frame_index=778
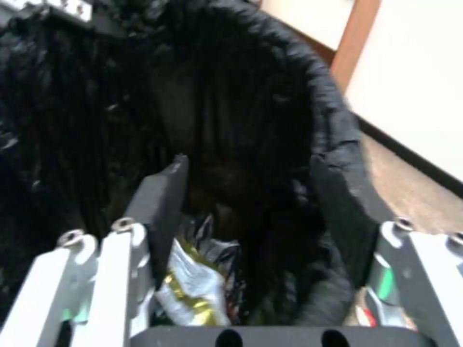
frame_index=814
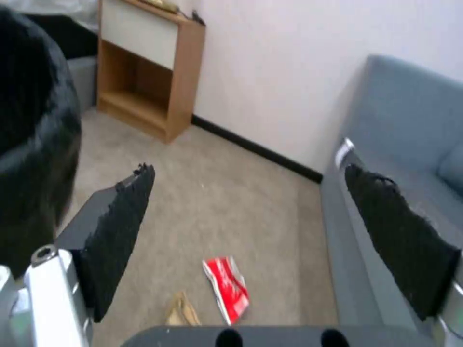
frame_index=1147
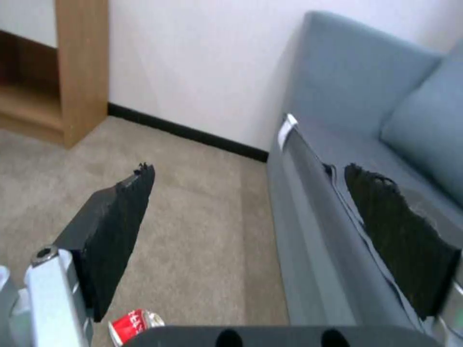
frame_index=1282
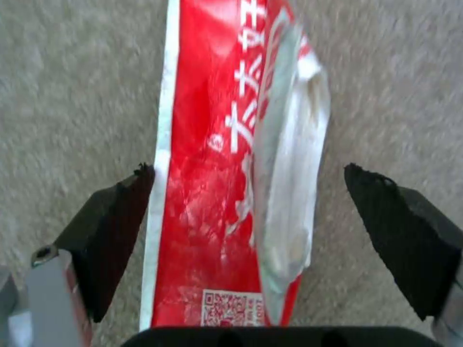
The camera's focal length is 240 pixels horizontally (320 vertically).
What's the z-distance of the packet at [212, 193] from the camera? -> 0.125 metres.
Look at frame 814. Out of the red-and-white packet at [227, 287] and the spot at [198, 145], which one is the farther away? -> The spot at [198, 145].
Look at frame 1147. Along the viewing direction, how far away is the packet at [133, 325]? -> 0.495 metres.
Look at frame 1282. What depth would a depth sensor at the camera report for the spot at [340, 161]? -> 0.147 metres.
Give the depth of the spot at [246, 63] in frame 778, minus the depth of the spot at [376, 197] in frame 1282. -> 0.140 metres.
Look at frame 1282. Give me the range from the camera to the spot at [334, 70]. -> 0.150 metres.
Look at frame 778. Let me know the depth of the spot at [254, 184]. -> 0.286 metres.
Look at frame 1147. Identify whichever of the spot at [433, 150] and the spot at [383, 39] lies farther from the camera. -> The spot at [383, 39].
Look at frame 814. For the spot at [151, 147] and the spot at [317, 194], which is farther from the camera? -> The spot at [317, 194].
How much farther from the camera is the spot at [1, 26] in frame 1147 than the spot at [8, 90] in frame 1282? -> 0.604 metres.
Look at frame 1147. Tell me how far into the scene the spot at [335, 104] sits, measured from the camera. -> 0.971 metres.
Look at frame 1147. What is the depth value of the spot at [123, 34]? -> 1.040 metres.
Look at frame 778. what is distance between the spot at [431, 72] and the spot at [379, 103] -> 0.204 metres.
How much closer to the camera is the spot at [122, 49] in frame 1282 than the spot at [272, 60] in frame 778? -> 0.088 metres.
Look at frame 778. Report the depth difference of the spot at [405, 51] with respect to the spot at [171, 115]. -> 0.706 metres.
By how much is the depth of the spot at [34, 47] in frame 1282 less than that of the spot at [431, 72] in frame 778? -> 0.831 metres.
